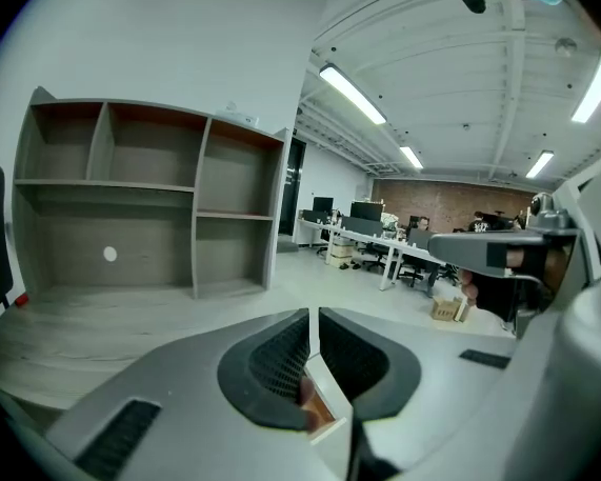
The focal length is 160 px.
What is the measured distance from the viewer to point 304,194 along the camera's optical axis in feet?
12.159

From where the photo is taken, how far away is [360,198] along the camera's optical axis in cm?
484.4

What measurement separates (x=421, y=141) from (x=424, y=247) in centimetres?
235.0

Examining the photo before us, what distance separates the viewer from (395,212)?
4223 millimetres

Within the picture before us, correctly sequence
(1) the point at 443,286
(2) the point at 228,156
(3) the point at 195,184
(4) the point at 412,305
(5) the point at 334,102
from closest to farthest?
(3) the point at 195,184, (2) the point at 228,156, (4) the point at 412,305, (5) the point at 334,102, (1) the point at 443,286

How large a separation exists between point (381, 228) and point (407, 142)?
86.78 inches

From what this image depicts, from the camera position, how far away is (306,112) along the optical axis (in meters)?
2.147

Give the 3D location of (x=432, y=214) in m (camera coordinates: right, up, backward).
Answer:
(3.567, 0.675, -3.453)

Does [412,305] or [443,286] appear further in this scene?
[443,286]

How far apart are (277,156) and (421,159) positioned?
14.155 feet

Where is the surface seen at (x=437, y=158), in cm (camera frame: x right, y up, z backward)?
(320.7, 191.1, -266.8)

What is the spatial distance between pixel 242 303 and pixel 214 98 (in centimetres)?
70.4

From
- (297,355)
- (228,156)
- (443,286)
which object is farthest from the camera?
(443,286)

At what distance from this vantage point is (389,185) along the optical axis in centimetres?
425.4

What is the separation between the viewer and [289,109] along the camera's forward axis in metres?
0.567

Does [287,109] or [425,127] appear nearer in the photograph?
[287,109]

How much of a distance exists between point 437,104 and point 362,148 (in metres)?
1.947

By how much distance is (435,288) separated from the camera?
220.9 cm

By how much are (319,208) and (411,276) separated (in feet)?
7.427

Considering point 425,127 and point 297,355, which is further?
point 425,127

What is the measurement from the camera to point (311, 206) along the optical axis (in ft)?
12.789

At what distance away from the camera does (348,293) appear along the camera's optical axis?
2.034m

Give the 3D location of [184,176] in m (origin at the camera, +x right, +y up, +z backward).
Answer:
(-0.383, 0.203, -0.437)
